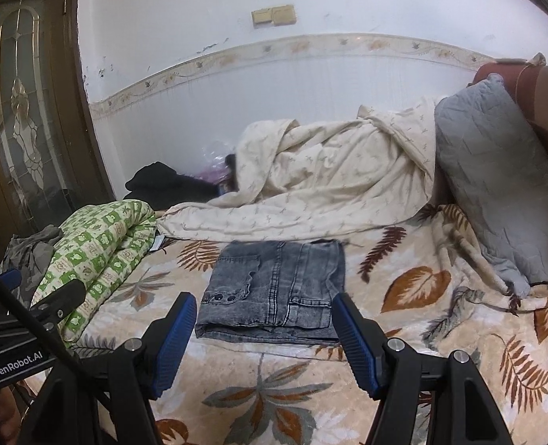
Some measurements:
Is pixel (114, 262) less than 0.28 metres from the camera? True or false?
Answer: False.
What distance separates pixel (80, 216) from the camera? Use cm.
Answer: 53.8
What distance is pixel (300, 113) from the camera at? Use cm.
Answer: 89.1
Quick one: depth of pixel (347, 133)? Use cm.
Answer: 67.8
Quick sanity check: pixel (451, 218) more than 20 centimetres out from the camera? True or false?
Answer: True.
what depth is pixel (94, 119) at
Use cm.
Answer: 95.3
